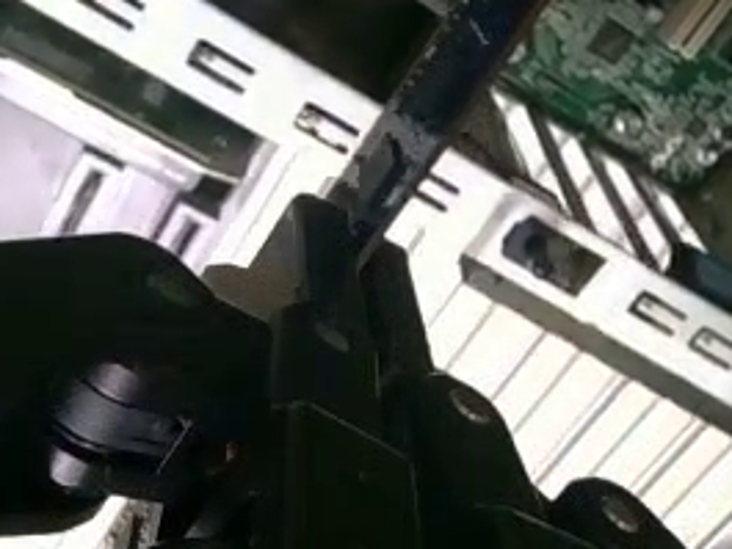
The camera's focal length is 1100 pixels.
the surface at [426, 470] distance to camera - 4.4 inches
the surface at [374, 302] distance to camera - 5.5 inches
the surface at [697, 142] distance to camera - 14.6 inches
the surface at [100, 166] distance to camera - 13.9 inches
